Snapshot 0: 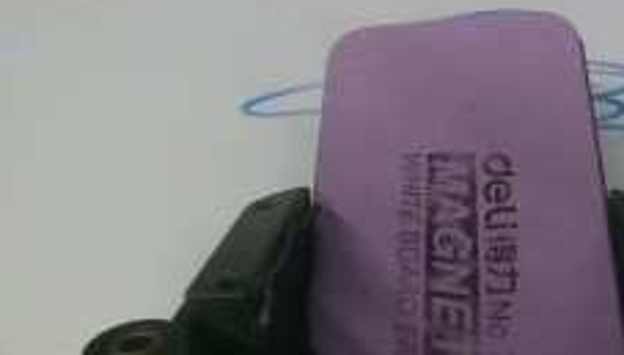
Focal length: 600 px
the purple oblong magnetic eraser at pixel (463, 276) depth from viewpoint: 8.1 cm
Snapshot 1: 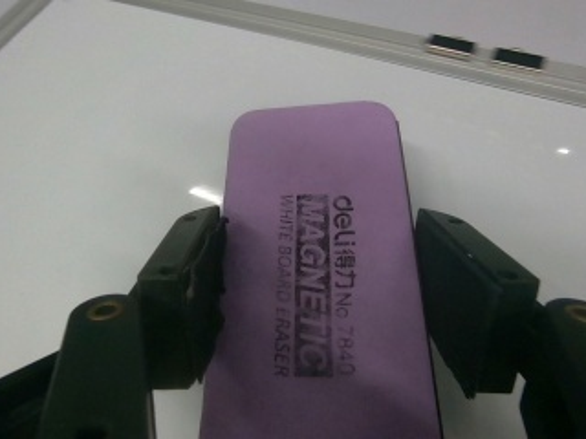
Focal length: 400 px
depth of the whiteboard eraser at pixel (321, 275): 8.6 cm
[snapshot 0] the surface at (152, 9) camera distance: 19.3 cm
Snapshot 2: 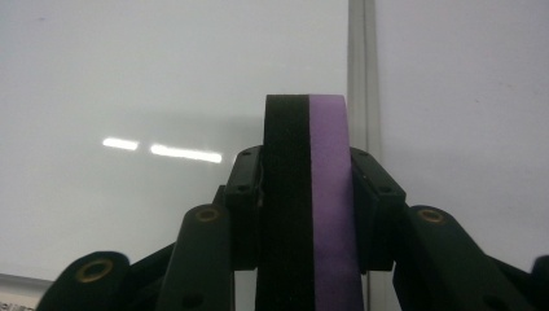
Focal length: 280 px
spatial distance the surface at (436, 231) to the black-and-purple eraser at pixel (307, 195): 3.4 cm
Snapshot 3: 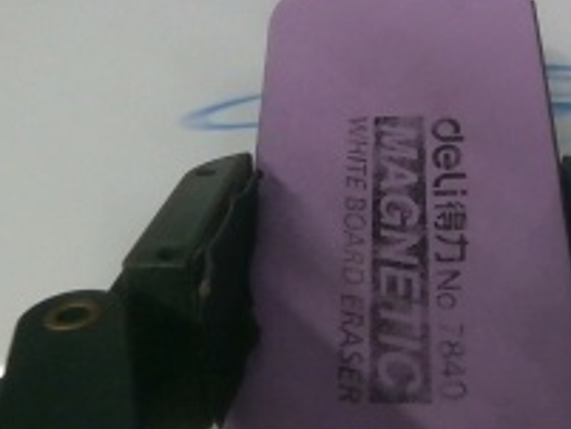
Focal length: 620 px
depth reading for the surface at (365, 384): 7.8 cm
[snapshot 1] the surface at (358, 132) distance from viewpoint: 10.0 cm
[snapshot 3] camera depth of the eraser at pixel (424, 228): 8.3 cm
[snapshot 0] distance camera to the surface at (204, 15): 18.5 cm
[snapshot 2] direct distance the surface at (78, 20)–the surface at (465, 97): 25.4 cm
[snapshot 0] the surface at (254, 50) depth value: 17.2 cm
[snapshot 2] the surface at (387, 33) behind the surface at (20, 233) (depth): 6.1 cm
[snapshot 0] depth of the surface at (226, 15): 18.2 cm
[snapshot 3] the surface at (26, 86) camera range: 16.6 cm
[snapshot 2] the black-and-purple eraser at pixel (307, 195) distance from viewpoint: 8.3 cm
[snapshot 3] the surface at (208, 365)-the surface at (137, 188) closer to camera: The surface at (208, 365)
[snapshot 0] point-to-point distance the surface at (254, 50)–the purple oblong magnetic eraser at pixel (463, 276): 10.9 cm
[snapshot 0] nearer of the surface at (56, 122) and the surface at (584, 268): The surface at (584, 268)
